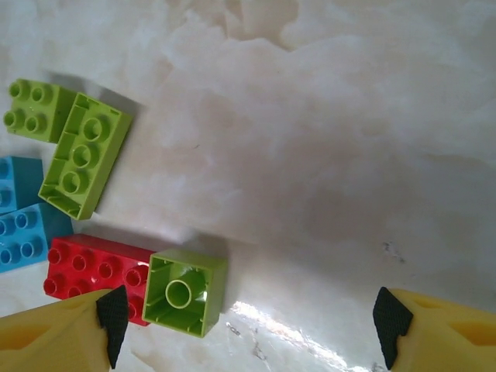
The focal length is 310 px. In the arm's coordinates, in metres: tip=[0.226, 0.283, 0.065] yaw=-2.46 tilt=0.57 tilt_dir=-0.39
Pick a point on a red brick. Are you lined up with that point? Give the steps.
Red brick: at (97, 271)
Spot straight below the gripper: (283, 267)
Offset right in the picture: about -0.089 m
Offset up in the picture: about -0.004 m
Picture right, in the arm's axes = (cos(yaw), sin(yaw)) = (cos(-2.46), sin(-2.46)) = (-0.777, -0.630)
Picture up, in the arm's axes = (-sin(yaw), cos(yaw)) = (0.630, -0.777)
Move = offset right * picture right + offset up * picture up = -0.089 * (-0.777, -0.630) + (-0.004) * (0.630, -0.777) = (0.067, 0.059) m
New position = tip + move = (0.226, 0.283) + (0.067, 0.059) = (0.293, 0.342) m
Distance to move = sqrt(0.067^2 + 0.059^2) = 0.089 m
Lined up (within 0.02 m)? 0.089 >= 0.02, so no
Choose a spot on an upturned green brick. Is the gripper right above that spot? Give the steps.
Upturned green brick: at (184, 291)
Spot straight below the gripper: (283, 267)
Offset right in the picture: about -0.046 m
Offset up in the picture: about -0.012 m
Picture right, in the arm's axes = (cos(yaw), sin(yaw)) = (cos(-2.46), sin(-2.46)) = (-0.777, -0.630)
Picture up, in the arm's axes = (-sin(yaw), cos(yaw)) = (0.630, -0.777)
Move = offset right * picture right + offset up * picture up = -0.046 * (-0.777, -0.630) + (-0.012) * (0.630, -0.777) = (0.028, 0.038) m
New position = tip + move = (0.226, 0.283) + (0.028, 0.038) = (0.254, 0.321) m
Distance to move = sqrt(0.028^2 + 0.038^2) = 0.047 m
Lined up (within 0.02 m)? 0.047 >= 0.02, so no
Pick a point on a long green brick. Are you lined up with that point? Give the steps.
Long green brick: at (84, 155)
Spot straight below the gripper: (283, 267)
Offset right in the picture: about -0.111 m
Offset up in the picture: about 0.058 m
Picture right, in the arm's axes = (cos(yaw), sin(yaw)) = (cos(-2.46), sin(-2.46)) = (-0.777, -0.630)
Picture up, in the arm's axes = (-sin(yaw), cos(yaw)) = (0.630, -0.777)
Move = offset right * picture right + offset up * picture up = -0.111 * (-0.777, -0.630) + 0.058 * (0.630, -0.777) = (0.123, 0.025) m
New position = tip + move = (0.226, 0.283) + (0.123, 0.025) = (0.349, 0.308) m
Distance to move = sqrt(0.123^2 + 0.025^2) = 0.126 m
Lined up (within 0.02 m)? 0.126 >= 0.02, so no
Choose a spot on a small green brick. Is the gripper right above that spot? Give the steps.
Small green brick: at (31, 108)
Spot straight below the gripper: (283, 267)
Offset right in the picture: about -0.136 m
Offset up in the picture: about 0.083 m
Picture right, in the arm's axes = (cos(yaw), sin(yaw)) = (cos(-2.46), sin(-2.46)) = (-0.777, -0.630)
Picture up, in the arm's axes = (-sin(yaw), cos(yaw)) = (0.630, -0.777)
Move = offset right * picture right + offset up * picture up = -0.136 * (-0.777, -0.630) + 0.083 * (0.630, -0.777) = (0.158, 0.021) m
New position = tip + move = (0.226, 0.283) + (0.158, 0.021) = (0.384, 0.304) m
Distance to move = sqrt(0.158^2 + 0.021^2) = 0.159 m
Lined up (within 0.02 m)? 0.159 >= 0.02, so no
